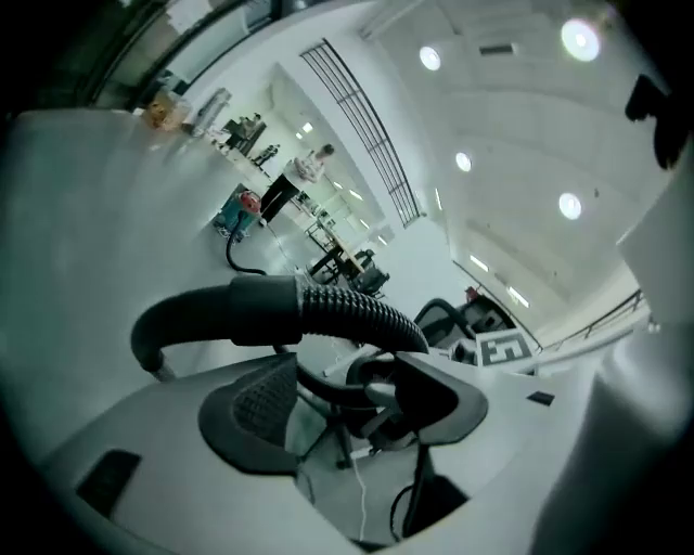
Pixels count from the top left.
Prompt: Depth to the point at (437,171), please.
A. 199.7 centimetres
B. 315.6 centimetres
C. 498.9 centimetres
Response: C

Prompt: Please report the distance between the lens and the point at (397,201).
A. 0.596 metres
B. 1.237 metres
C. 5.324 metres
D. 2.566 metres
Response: C

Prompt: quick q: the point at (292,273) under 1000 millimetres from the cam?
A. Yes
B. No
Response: B

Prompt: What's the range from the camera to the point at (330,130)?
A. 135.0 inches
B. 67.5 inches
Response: A

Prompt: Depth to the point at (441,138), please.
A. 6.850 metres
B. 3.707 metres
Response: B

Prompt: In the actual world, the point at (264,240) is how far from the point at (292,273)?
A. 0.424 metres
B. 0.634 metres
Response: B

